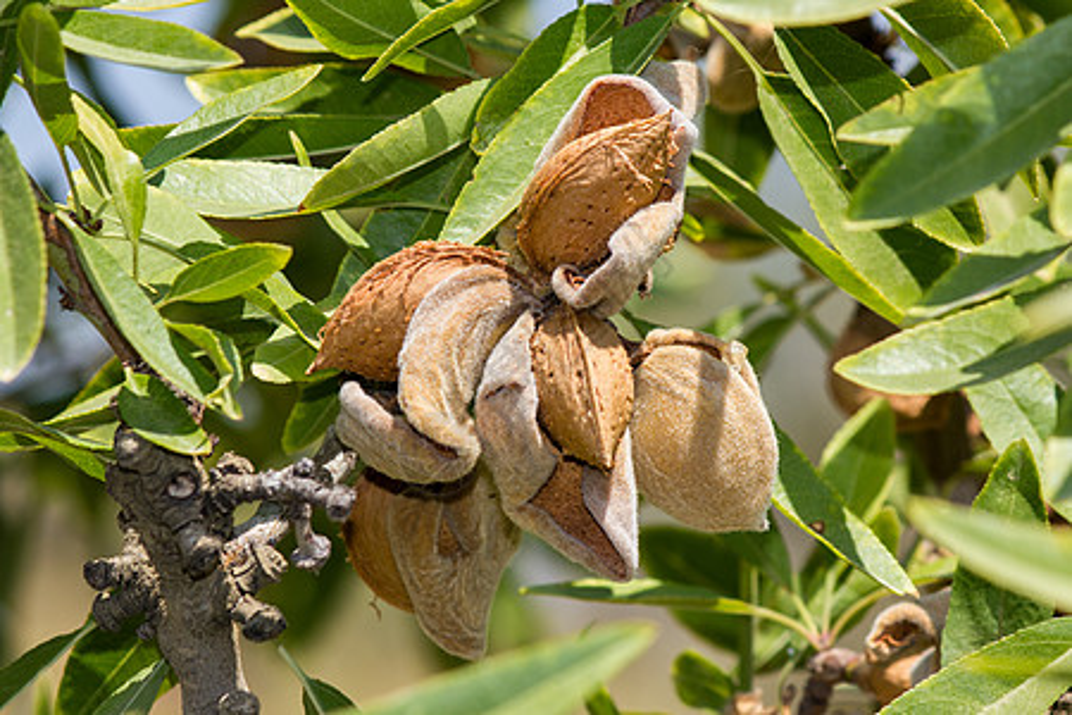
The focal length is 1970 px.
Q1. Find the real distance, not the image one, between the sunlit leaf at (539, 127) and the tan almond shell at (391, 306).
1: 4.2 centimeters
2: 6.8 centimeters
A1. 1

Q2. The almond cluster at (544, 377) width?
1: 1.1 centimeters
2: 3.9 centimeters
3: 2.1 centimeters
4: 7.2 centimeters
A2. 4

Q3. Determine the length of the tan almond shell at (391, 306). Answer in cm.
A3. 3.1 centimeters

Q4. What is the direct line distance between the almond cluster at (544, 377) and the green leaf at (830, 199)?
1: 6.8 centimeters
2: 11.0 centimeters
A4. 1

